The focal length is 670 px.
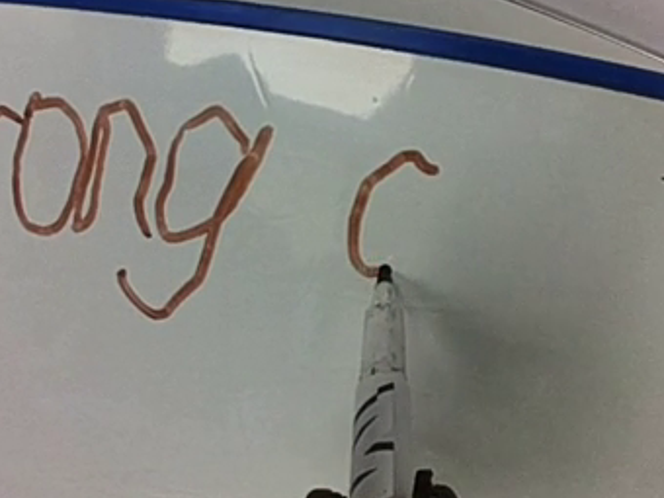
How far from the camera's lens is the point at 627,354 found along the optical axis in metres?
0.14

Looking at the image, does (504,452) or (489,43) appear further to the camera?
(504,452)

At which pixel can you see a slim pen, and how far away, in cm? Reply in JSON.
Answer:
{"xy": [379, 383], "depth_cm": 11.8}

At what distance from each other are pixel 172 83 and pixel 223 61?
0.01 meters

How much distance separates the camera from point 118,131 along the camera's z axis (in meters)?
0.15

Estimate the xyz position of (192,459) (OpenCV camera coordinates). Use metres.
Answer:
(-0.038, 0.058, 0.177)

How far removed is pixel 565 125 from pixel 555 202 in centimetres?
1.6

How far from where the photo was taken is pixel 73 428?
182mm

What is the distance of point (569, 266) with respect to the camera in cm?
13.9

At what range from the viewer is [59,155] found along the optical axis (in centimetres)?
15.1

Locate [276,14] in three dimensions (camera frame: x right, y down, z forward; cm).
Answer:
(-1.2, -4.8, 13.2)

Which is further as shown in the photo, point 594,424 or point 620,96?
point 594,424

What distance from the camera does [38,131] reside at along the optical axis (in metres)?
0.15

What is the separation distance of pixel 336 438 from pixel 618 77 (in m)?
0.11

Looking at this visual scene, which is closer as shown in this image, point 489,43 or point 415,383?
point 489,43

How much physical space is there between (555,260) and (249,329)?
7.2 centimetres

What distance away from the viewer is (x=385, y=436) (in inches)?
4.15

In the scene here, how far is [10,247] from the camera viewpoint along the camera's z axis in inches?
6.42
